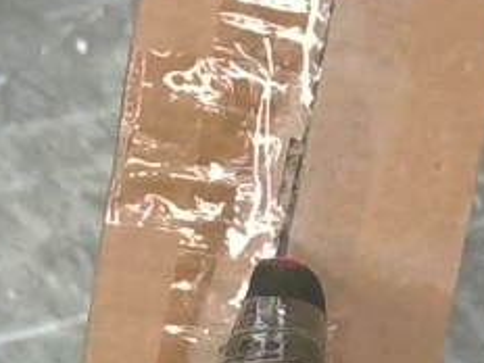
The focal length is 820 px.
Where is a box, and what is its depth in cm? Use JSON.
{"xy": [326, 1], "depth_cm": 22.6}
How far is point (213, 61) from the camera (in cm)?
22.6
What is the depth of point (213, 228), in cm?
23.2
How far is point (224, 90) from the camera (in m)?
0.227
